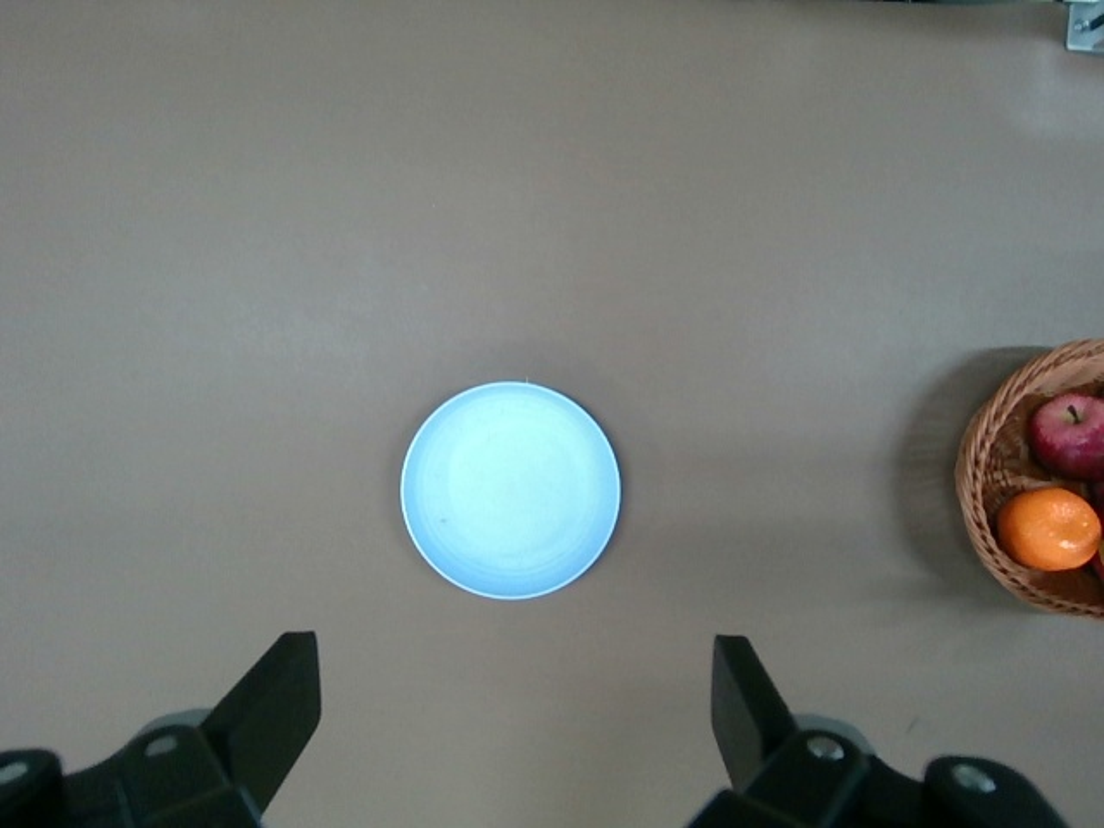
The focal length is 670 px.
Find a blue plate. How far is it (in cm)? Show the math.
Location: (513, 490)
Edge pixels: (401, 490), (620, 490)
Apparent size = 620 - 401 = 219 px
True size ≈ 20.2 cm
Distance = focal length × true size / apparent size = 670 × 20.2 / 219 = 61.8 cm
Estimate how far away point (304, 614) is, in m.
0.64
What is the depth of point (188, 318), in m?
0.62
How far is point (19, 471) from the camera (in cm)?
63.1
